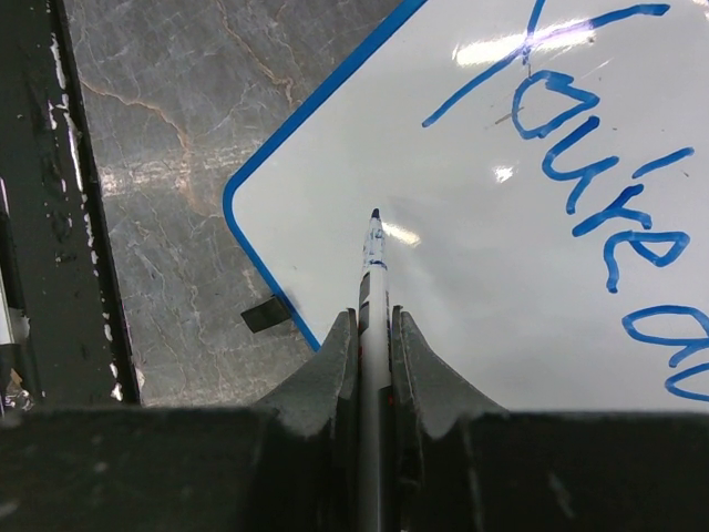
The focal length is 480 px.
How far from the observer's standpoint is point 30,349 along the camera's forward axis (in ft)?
0.866

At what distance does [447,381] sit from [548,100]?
11.2 cm

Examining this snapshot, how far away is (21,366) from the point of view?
26.3 centimetres

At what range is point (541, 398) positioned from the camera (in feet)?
0.643

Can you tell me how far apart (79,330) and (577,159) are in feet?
0.848

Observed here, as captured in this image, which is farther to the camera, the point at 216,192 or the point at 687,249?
the point at 216,192

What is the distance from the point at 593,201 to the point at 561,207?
0.035 ft

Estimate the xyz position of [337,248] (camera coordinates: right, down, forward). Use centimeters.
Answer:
(-0.7, -0.8, 22.0)

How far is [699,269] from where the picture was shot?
0.149 m

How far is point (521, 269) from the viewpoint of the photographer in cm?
18.0

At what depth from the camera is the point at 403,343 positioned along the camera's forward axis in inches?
4.31

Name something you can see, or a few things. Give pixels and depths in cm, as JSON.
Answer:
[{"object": "marker", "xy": [371, 266], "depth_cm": 15.8}]

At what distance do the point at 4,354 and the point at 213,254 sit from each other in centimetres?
11.9

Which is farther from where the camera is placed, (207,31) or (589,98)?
(207,31)

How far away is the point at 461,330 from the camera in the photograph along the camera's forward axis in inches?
8.01

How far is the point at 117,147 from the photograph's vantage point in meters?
0.270

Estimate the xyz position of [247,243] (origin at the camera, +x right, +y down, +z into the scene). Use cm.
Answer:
(-5.3, -1.1, 24.5)

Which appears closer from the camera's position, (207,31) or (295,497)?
(295,497)
